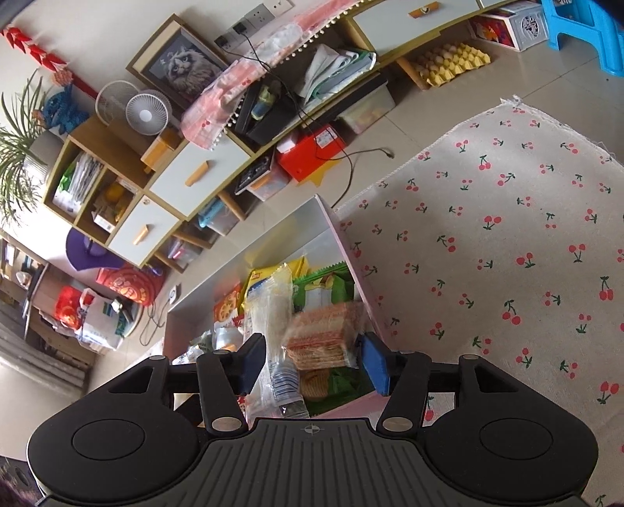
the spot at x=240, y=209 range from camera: 1140 millimeters
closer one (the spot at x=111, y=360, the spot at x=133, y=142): The spot at x=133, y=142
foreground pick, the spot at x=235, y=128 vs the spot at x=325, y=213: The spot at x=325, y=213
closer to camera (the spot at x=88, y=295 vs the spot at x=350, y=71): The spot at x=350, y=71
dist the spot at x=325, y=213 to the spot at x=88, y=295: 1769 millimeters
